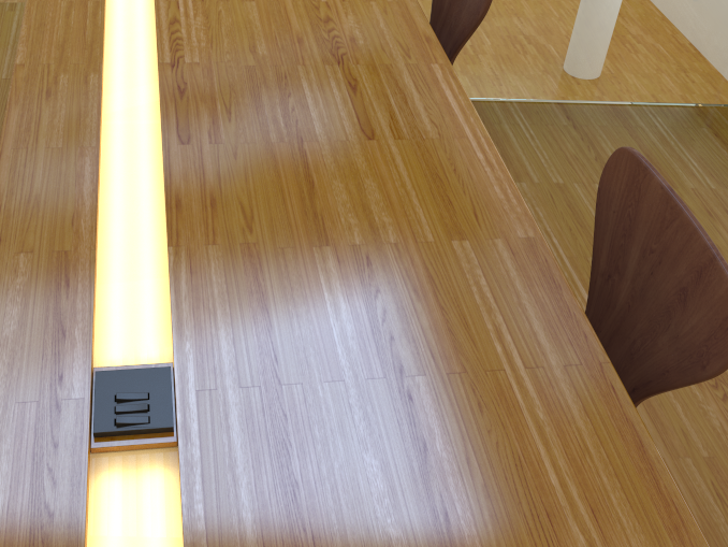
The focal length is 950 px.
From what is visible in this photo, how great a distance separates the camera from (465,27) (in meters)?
1.98

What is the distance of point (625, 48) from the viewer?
275 cm

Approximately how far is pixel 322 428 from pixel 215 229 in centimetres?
36

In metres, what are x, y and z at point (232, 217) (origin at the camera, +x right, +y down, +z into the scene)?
(-0.18, -0.08, 1.30)

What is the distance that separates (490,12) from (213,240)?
162 cm

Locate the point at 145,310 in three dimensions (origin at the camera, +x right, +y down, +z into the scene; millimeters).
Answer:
(-273, 46, 1182)

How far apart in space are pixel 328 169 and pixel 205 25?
494mm

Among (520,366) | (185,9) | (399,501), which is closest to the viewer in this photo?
(399,501)

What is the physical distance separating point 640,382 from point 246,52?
0.86 m

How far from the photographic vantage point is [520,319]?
47.6 inches

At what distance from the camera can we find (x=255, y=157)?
142 centimetres

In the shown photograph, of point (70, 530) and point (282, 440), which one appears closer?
point (70, 530)

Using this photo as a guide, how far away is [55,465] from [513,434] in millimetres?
490

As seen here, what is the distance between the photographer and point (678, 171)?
104 inches

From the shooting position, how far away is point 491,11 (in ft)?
8.61

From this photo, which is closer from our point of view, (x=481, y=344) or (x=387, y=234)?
(x=481, y=344)

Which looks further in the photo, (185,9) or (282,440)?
(185,9)

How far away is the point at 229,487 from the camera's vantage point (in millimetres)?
973

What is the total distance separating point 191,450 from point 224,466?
4cm

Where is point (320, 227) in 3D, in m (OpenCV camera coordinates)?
(-0.06, -0.06, 1.31)

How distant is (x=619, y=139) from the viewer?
273cm

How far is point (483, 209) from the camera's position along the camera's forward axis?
1380 millimetres

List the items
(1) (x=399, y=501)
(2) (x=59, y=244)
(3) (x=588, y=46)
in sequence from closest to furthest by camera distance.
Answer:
(1) (x=399, y=501) → (2) (x=59, y=244) → (3) (x=588, y=46)
